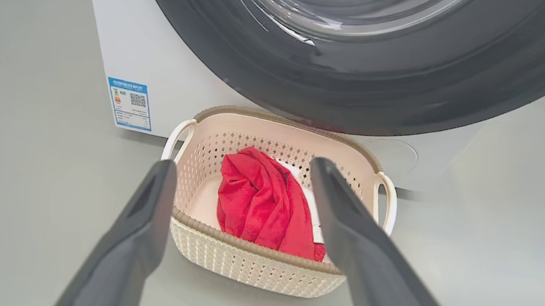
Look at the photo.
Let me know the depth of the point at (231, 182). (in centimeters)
about 45.1 cm
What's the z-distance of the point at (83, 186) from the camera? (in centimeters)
about 47.9 cm
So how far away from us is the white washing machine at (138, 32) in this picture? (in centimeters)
about 43.3 cm
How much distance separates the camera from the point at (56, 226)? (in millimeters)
about 431 mm
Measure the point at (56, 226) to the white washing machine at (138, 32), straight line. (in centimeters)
about 27.9 cm
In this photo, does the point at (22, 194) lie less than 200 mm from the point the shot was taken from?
no
